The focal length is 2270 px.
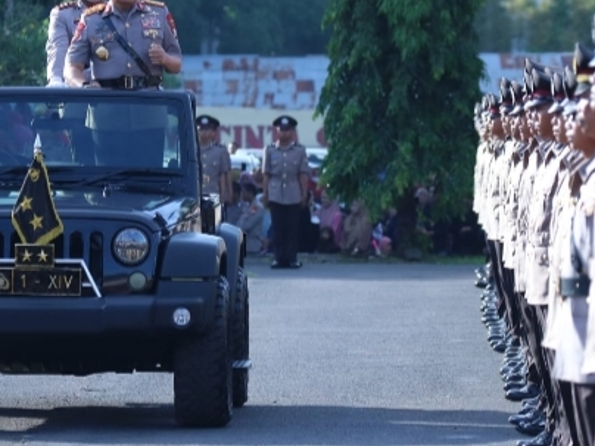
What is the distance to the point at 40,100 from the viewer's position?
13.5 meters

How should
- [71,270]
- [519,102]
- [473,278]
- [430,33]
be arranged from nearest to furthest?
[71,270] → [519,102] → [473,278] → [430,33]

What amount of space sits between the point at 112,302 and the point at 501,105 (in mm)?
8165

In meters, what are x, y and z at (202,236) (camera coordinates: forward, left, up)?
(12.58, 0.52, -0.07)

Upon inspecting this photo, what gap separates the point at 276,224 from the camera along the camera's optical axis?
30.2 meters

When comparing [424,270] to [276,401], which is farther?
[424,270]

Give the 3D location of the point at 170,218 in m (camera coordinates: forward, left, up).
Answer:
(12.59, 0.70, 0.02)

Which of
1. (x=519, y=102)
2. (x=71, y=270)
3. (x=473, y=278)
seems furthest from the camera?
(x=473, y=278)

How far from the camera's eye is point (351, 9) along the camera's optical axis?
33.3m

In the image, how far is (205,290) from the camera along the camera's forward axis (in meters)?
12.3

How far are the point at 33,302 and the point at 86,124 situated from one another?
1.66 metres

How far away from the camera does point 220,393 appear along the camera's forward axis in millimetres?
12395

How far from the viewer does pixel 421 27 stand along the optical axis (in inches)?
1297

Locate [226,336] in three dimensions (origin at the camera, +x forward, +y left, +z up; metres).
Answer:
(12.43, 0.39, -0.62)

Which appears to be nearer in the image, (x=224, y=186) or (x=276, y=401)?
(x=276, y=401)

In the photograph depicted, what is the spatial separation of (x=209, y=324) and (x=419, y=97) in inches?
834

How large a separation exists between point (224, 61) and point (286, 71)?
218 centimetres

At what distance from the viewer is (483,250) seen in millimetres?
34551

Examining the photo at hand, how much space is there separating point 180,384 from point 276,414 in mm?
1081

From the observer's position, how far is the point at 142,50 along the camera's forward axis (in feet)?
46.7

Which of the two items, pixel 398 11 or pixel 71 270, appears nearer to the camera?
pixel 71 270

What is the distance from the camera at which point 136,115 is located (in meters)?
13.5

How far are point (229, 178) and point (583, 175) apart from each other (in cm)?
2080
